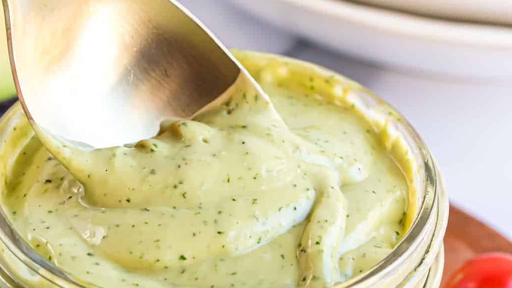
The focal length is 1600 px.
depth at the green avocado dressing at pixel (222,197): 29.2 centimetres.
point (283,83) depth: 33.8 centimetres.
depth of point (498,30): 43.7 centimetres.
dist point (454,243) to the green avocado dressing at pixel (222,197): 11.3 centimetres.
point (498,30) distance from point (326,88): 11.9 centimetres.
